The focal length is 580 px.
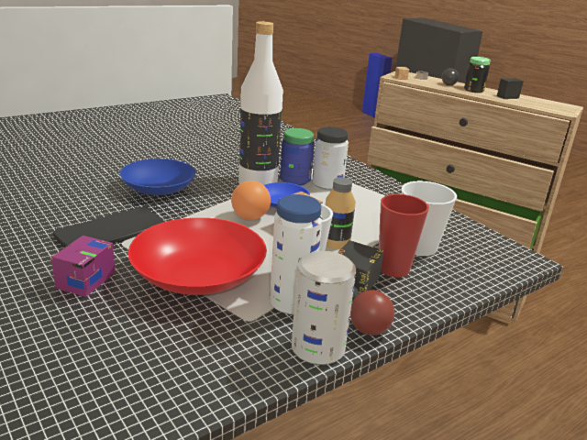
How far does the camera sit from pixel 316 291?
63.5cm

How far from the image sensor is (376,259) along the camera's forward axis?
819 mm

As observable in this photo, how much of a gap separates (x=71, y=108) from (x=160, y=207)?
60.7cm

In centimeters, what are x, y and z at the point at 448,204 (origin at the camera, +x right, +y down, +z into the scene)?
(23.9, -2.3, 88.4)

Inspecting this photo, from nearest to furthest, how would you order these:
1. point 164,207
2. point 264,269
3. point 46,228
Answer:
point 264,269 → point 46,228 → point 164,207

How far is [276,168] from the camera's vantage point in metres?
1.113

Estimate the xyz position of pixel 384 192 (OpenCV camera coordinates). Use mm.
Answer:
(182, -56, 1148)

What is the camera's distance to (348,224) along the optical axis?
0.912 m

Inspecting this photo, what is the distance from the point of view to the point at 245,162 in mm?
1094

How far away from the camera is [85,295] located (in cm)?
77.3

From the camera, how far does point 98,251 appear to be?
78.3 cm

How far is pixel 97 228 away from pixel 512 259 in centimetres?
66.7

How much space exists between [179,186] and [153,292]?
294mm

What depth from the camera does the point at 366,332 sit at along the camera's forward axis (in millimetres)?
721

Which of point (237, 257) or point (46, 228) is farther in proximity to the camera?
point (46, 228)

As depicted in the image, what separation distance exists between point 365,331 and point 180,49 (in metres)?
1.110

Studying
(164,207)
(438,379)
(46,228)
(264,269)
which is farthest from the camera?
(438,379)

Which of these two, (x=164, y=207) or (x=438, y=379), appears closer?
(x=164, y=207)

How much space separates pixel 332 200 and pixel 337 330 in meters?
0.284

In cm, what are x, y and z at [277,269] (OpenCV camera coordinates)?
(-2.0, 6.2, 73.9)

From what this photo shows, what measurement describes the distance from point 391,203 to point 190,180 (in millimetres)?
386

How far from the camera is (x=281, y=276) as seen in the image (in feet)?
2.422

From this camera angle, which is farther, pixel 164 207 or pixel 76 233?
pixel 164 207
